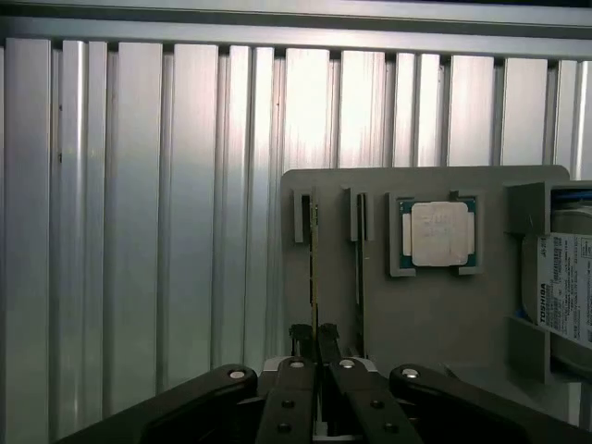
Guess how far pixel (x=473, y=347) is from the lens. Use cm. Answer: 26.0 centimeters
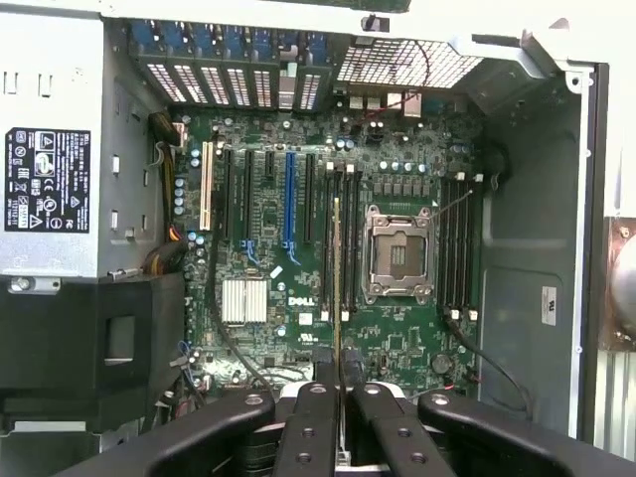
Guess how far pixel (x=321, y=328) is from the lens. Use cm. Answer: 40.6 centimeters
